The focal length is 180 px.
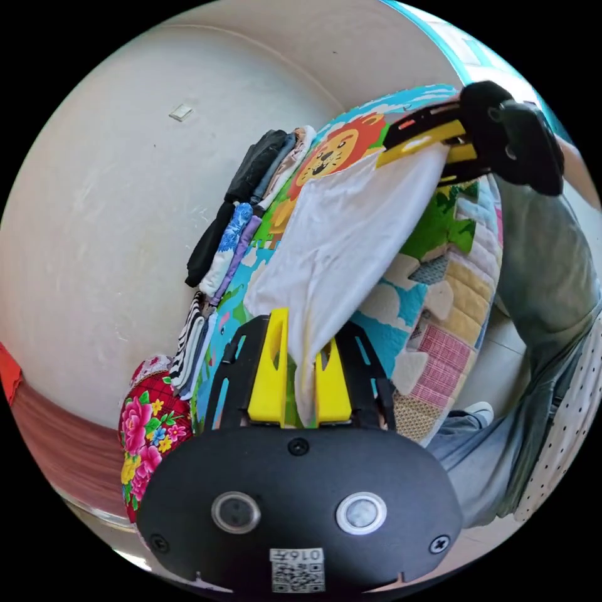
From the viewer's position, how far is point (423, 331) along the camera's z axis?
15.4cm

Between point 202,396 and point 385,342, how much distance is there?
610 millimetres

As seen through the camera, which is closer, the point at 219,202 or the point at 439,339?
the point at 439,339

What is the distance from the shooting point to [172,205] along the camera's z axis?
2.191 feet

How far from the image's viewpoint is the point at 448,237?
0.138 meters

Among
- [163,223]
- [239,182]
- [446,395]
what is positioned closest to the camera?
[446,395]

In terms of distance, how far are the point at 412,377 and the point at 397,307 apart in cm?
6.9

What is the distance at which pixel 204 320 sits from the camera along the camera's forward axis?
0.562 m

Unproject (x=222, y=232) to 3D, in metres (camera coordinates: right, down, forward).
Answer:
(-0.290, -0.269, 0.564)

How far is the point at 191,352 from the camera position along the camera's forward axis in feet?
1.811

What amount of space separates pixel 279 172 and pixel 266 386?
74.9 centimetres

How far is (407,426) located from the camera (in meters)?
0.144

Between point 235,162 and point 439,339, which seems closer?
point 439,339

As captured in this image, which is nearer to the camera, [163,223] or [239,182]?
[239,182]

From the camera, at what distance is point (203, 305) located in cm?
65.7

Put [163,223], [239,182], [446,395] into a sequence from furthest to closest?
[163,223] → [239,182] → [446,395]

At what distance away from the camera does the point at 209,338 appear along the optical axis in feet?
1.916

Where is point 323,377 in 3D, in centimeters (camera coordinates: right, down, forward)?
(0.9, 3.1, 7.5)

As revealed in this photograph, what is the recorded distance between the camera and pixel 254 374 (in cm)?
7.5

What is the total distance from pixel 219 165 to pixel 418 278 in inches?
43.21

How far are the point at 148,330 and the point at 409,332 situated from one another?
120.1cm

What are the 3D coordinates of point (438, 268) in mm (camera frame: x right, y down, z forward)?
(145, -41, 155)

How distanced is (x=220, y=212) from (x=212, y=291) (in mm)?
304
